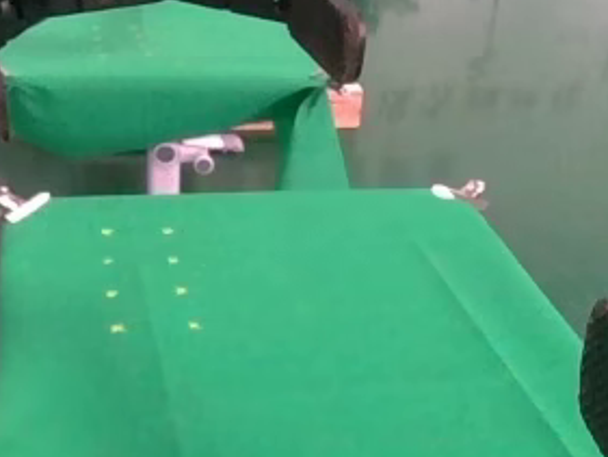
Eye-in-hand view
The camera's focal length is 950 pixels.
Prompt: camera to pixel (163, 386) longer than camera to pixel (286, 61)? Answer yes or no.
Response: No

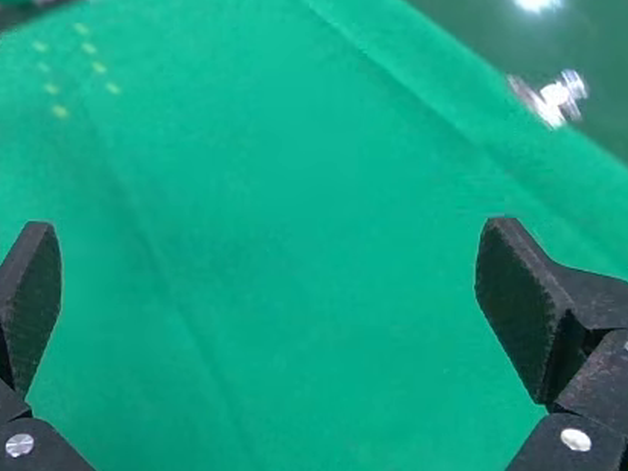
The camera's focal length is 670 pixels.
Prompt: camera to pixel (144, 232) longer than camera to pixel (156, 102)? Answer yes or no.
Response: No

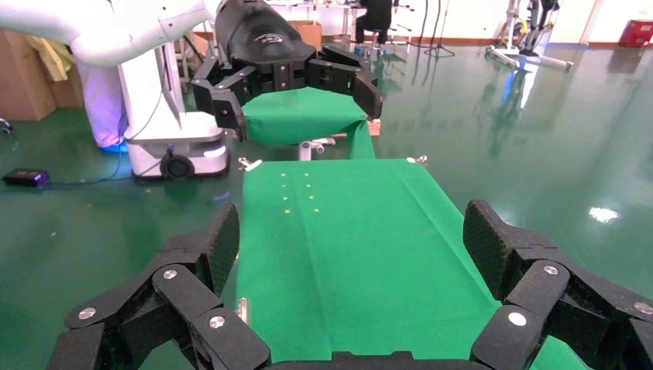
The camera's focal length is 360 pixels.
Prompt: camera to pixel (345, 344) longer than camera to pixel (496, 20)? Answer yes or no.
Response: No

